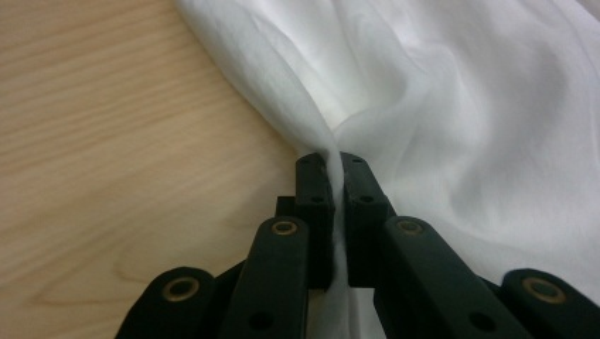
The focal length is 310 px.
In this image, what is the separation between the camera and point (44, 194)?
5.14 inches

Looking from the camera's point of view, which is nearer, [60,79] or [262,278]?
[262,278]

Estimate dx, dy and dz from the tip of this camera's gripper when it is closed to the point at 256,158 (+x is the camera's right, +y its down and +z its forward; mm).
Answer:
(-28, -12, 17)

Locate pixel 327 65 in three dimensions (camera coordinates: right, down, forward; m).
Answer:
(0.014, -0.053, 0.157)

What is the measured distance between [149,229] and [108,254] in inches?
0.70

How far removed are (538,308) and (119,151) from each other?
5.95 inches

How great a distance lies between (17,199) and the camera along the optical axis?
13.0cm

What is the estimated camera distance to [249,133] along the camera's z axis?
0.13 metres

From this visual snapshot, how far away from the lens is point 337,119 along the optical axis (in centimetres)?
14.4

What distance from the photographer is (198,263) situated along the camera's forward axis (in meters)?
0.12

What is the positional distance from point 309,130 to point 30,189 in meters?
0.12

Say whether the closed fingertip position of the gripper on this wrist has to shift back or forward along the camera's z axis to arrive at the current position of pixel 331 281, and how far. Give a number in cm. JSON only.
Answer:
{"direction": "back", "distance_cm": 2.8}

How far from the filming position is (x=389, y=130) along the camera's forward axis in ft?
0.45

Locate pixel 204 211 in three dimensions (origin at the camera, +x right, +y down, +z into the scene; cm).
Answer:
(-4.0, 1.7, 12.9)

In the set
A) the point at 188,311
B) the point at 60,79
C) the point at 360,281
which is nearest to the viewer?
the point at 188,311

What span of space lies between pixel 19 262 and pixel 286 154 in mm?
115

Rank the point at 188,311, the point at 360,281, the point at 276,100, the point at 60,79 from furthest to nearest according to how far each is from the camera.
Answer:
the point at 60,79, the point at 276,100, the point at 360,281, the point at 188,311

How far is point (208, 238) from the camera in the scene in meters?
0.13

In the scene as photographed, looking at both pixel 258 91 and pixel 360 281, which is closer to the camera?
pixel 360 281

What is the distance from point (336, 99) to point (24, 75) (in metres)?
0.16

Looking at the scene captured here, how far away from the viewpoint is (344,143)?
13.2 centimetres

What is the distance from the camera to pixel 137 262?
0.12 meters

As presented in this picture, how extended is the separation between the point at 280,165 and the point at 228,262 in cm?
4.4

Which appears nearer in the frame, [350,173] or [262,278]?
[262,278]

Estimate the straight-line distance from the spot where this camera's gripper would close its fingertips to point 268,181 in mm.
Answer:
27

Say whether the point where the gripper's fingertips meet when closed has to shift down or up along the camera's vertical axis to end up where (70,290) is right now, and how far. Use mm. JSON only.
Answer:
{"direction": "down", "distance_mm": 39}

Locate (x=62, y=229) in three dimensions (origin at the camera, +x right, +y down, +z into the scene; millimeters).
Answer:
(-97, 25, 125)
